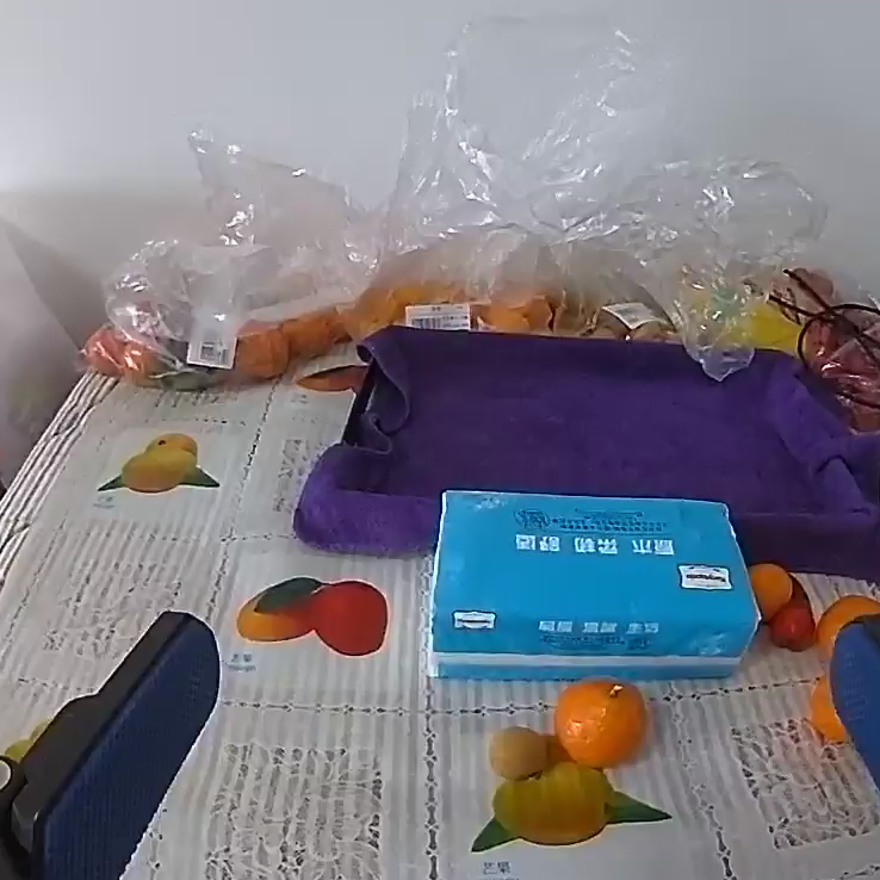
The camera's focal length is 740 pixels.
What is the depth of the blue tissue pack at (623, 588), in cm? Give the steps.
Actual span ≈ 15.1 cm
Edge pixels: (433, 583), (750, 592)
Apparent span = √((750 - 433)² + (592 - 583)²) = 317 px
Distance = focal length · actual span / apparent span = 740 · 15.1 / 317 = 35.2 cm
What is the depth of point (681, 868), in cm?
26.5
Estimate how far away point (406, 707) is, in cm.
33.2
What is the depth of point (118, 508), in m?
0.426
